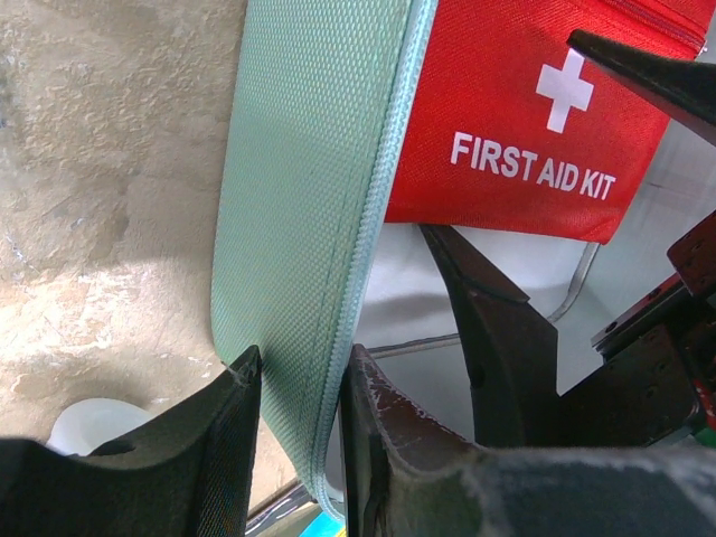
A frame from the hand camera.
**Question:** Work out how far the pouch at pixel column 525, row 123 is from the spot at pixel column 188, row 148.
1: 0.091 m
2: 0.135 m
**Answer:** 2

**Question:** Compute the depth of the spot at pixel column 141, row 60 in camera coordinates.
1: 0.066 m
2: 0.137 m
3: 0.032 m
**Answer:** 2

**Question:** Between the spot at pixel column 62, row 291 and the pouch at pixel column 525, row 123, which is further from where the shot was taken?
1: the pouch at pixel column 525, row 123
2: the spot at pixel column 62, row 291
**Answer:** 1

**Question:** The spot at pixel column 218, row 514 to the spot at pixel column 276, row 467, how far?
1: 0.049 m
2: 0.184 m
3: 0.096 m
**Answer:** 2

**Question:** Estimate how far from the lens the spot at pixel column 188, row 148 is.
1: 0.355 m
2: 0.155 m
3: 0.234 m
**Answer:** 2

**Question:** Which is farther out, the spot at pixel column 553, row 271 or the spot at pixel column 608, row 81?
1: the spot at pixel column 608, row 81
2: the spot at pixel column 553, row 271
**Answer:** 2

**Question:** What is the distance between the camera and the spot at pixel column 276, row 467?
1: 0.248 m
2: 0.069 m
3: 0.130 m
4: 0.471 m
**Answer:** 1

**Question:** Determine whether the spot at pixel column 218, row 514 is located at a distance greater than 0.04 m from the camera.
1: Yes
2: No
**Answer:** 1

